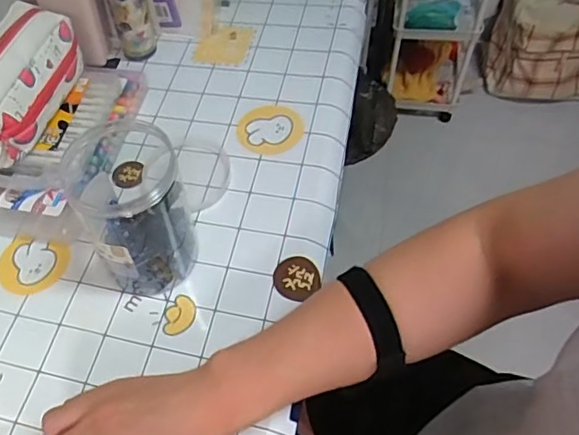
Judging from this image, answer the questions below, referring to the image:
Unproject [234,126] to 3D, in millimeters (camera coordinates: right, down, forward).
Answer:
(-73, -113, 684)

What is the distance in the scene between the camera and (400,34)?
5.115ft

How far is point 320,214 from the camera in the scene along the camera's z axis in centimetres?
61.1

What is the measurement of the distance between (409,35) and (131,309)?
4.151 feet

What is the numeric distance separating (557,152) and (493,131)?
18.8 centimetres

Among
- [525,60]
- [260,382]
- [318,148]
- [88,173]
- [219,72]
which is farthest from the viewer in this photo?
[525,60]

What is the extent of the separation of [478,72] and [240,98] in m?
1.31

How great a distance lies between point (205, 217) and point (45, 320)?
0.20 m

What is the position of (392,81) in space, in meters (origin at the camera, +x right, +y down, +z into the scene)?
(0.304, -0.419, 1.771)

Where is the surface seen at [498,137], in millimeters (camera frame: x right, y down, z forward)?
(619, -244, 1792)

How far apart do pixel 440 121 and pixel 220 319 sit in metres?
1.41

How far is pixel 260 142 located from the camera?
0.67 metres

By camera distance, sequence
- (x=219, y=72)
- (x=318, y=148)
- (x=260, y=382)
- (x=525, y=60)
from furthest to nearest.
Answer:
(x=525, y=60) → (x=219, y=72) → (x=318, y=148) → (x=260, y=382)

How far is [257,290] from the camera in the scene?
1.821 feet

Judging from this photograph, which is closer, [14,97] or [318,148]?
[14,97]

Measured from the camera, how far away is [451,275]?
0.42m

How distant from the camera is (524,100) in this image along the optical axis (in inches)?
71.49

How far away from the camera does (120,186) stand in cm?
62.6

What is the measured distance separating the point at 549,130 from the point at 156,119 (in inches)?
56.88

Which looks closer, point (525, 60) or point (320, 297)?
point (320, 297)

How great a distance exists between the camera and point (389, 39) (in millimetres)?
1649

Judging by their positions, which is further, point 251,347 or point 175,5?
point 175,5

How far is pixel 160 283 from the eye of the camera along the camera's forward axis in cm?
54.5
